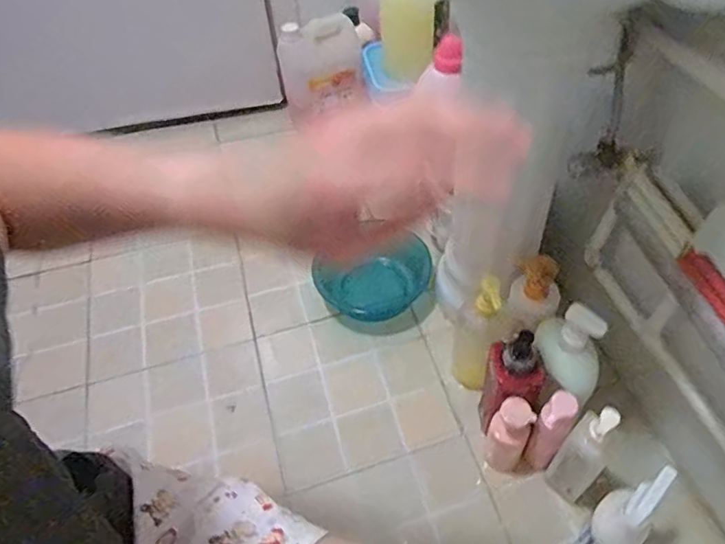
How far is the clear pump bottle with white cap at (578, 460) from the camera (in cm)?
76.0
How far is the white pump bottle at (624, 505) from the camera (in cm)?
72.7
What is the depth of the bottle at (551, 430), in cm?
79.4
